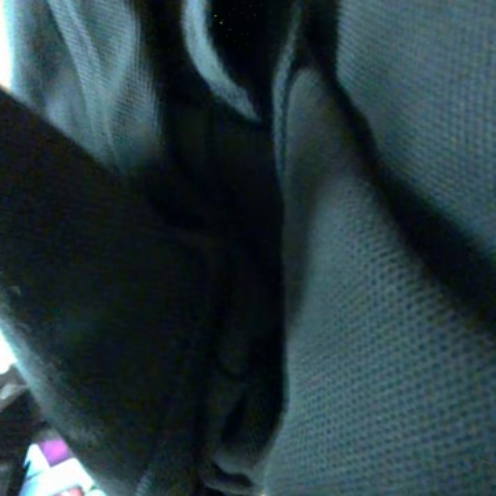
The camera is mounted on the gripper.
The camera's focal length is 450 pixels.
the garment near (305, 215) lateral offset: 0.011 metres to the right
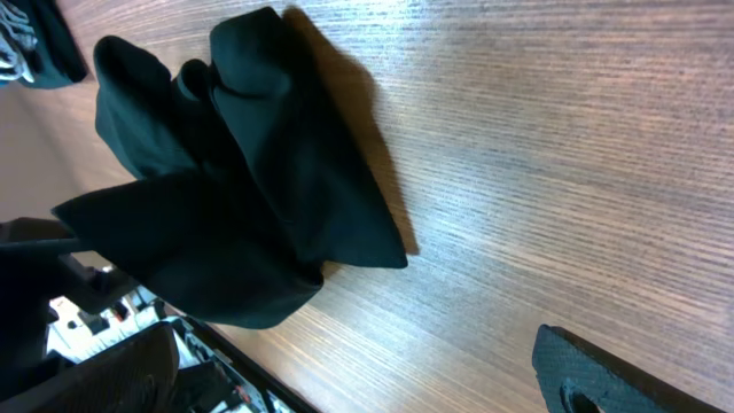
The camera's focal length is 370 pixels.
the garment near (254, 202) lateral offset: 0.068 metres to the left
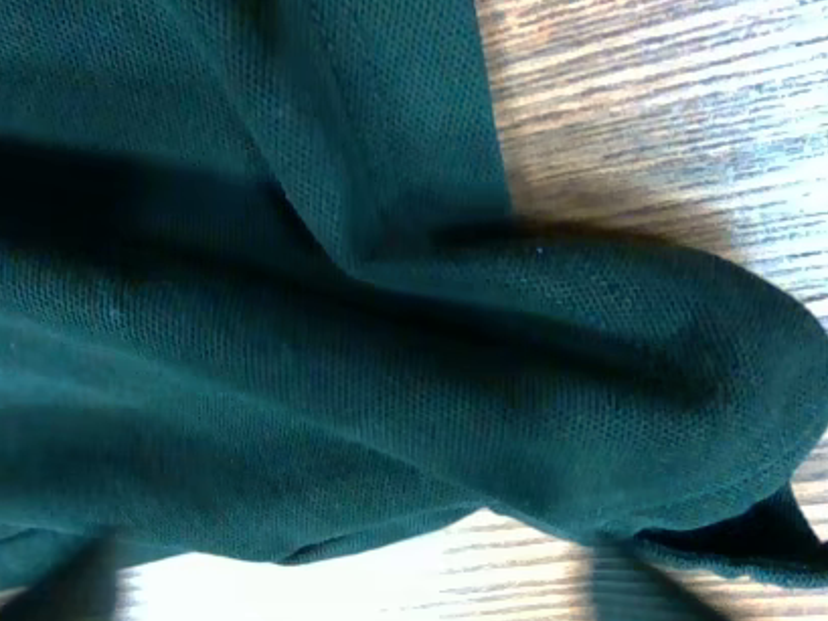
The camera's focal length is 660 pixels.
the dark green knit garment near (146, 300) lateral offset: 0.036 metres to the left
